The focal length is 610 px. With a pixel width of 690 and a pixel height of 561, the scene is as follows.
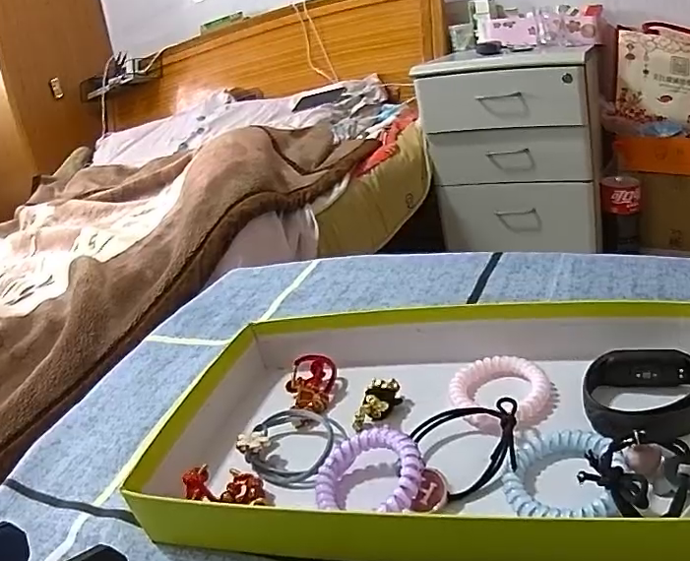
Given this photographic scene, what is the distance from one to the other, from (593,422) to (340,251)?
93.6cm

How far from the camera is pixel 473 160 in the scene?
1410 mm

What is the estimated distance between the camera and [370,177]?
130.1cm

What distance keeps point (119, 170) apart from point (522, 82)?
1245 millimetres

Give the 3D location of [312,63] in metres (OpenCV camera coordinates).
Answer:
(-0.129, -0.710, 1.891)

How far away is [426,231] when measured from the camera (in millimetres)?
1579

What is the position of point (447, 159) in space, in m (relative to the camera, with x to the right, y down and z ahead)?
(0.233, -0.295, 1.434)

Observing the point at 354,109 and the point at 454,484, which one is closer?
the point at 454,484

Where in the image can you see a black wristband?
[651, 395]

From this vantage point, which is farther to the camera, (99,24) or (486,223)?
(99,24)

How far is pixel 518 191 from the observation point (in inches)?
55.11

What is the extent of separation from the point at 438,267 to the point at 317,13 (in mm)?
1635

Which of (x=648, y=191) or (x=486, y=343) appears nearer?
(x=486, y=343)

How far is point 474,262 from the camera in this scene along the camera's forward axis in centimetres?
44.6

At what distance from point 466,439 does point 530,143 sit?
1.185m

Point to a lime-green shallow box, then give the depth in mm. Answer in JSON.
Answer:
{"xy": [454, 542], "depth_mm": 196}

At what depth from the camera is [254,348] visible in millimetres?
376

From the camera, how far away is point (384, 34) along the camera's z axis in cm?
174.6

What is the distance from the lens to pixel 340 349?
36.0 cm
